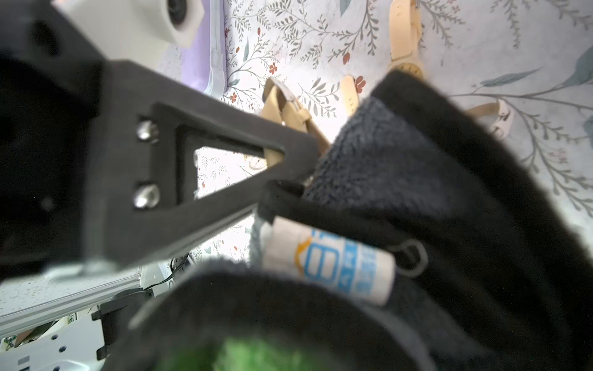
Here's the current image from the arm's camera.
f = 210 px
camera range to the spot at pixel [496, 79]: 14.7 cm
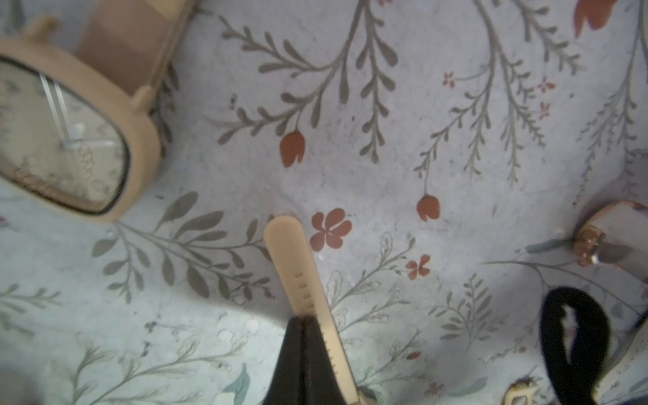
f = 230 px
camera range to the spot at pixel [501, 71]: 7.1 cm
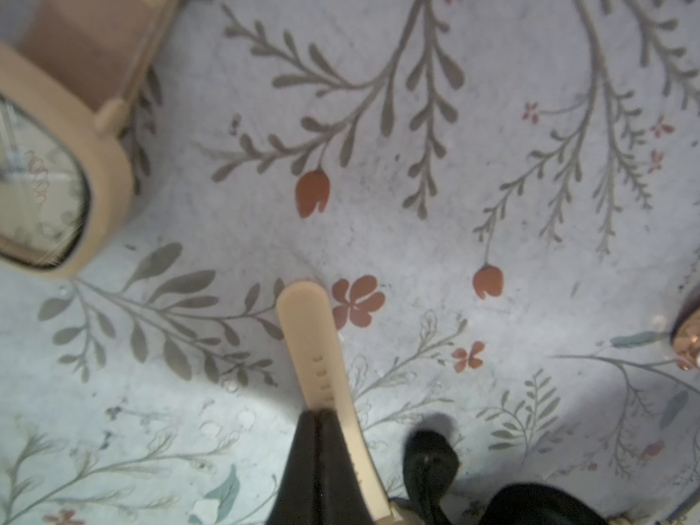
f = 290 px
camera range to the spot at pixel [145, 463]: 9.0 cm
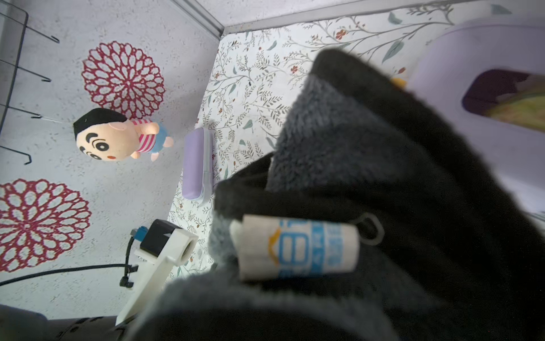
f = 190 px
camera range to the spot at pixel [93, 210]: 50.8 cm
